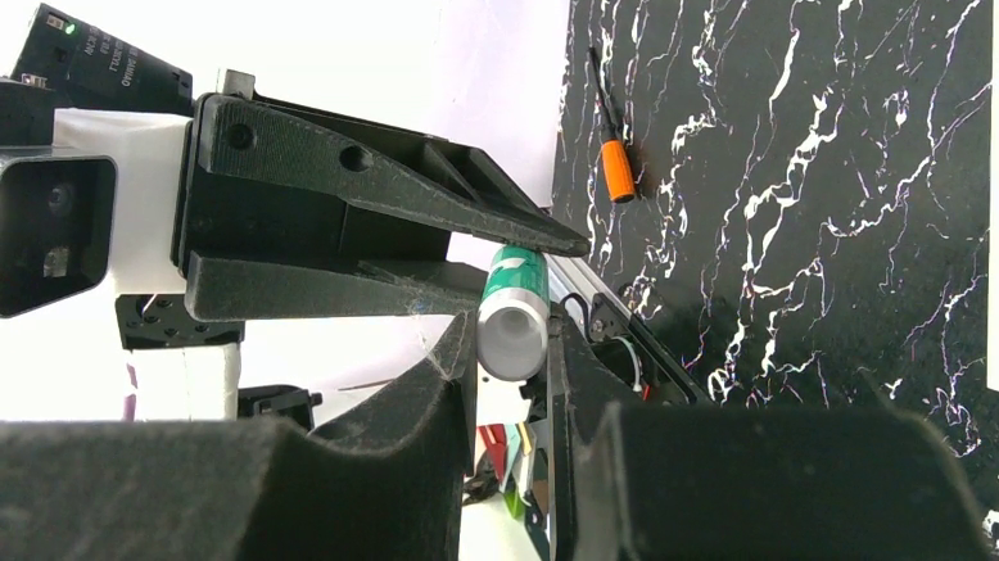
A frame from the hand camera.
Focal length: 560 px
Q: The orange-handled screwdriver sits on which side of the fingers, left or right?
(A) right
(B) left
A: (A)
